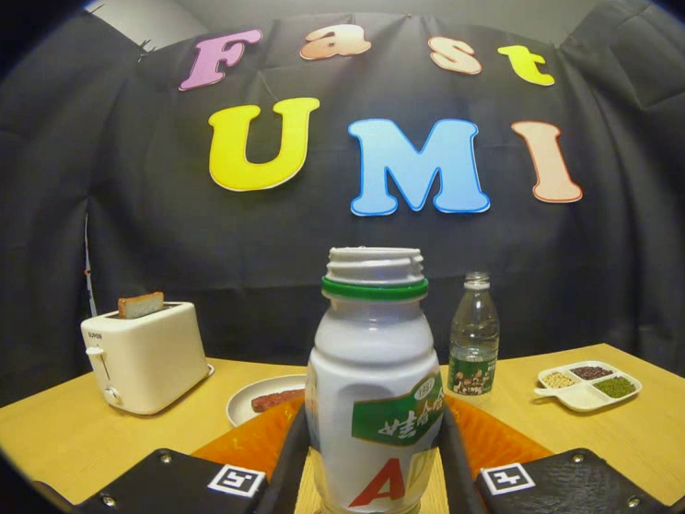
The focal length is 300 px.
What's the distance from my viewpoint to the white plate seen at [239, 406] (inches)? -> 12.3 in.
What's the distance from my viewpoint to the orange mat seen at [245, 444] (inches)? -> 3.4 in.
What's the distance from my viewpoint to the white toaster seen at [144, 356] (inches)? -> 13.9 in.
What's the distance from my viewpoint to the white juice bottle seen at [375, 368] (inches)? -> 3.6 in.
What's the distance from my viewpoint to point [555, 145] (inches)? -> 25.9 in.
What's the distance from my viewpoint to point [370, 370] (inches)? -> 3.6 in.
